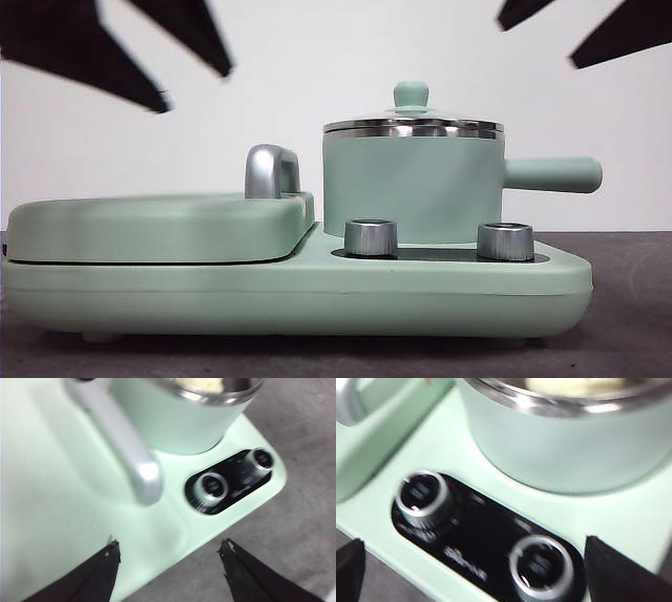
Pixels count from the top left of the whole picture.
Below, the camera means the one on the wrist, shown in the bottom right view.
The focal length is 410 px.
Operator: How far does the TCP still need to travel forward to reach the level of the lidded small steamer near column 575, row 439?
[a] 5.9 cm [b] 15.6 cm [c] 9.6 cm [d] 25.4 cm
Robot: [c]
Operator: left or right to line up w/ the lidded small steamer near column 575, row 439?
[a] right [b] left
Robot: [a]
